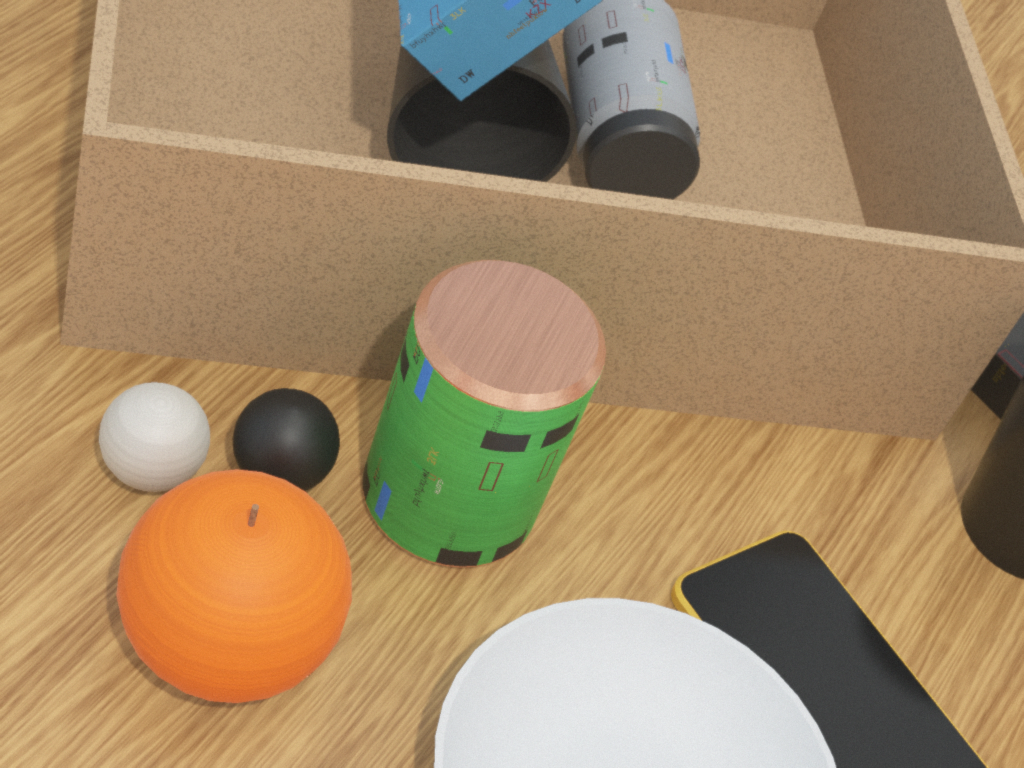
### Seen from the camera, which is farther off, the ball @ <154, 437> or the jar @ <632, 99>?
Comparing the ball @ <154, 437> with the jar @ <632, 99>, the object at greater depth is the jar.

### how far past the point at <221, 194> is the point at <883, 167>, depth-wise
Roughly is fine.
The depth gap between the point at <221, 194> and the farther point at <883, 167> is 223mm.

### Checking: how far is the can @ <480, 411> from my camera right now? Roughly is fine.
Measured from the camera, the can @ <480, 411> is 667mm away.

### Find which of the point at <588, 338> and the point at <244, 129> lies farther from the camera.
As for the point at <588, 338> and the point at <244, 129>, the farther away is the point at <244, 129>.

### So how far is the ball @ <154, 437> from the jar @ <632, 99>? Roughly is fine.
The Euclidean distance from the ball @ <154, 437> to the jar @ <632, 99> measures 300mm.

